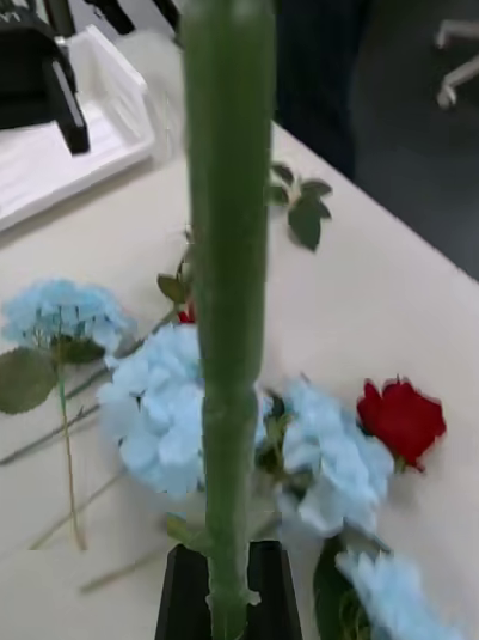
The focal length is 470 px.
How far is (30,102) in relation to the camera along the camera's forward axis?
0.893ft

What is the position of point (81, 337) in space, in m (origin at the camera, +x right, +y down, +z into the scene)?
(-0.188, 0.021, 0.552)

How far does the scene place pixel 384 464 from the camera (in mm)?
388

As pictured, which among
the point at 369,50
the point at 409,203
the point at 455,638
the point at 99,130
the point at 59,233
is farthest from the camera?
the point at 369,50

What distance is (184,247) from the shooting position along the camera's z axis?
657mm

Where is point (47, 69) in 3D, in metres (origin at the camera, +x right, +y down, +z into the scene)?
(-0.111, -0.144, 0.264)

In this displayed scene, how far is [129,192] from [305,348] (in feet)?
1.298

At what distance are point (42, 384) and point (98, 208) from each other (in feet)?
0.991

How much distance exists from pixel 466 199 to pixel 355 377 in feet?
4.373

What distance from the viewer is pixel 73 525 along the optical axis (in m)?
0.472

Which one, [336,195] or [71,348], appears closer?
[71,348]

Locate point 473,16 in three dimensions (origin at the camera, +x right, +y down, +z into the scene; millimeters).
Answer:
(1047, -1360, 2135)

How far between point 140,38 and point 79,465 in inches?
36.49

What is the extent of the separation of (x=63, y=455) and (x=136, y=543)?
0.132 m

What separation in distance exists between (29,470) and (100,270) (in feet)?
0.922

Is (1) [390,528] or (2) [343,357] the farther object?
(2) [343,357]

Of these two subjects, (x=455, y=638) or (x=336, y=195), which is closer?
(x=455, y=638)

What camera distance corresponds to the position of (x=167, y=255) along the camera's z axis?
2.145ft

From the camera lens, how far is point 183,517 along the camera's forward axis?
458 mm

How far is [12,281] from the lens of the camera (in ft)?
2.211

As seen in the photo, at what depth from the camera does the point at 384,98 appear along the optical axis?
1.931 m

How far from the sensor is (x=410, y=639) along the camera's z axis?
1.017ft

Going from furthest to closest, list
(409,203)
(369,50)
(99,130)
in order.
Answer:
(369,50), (409,203), (99,130)
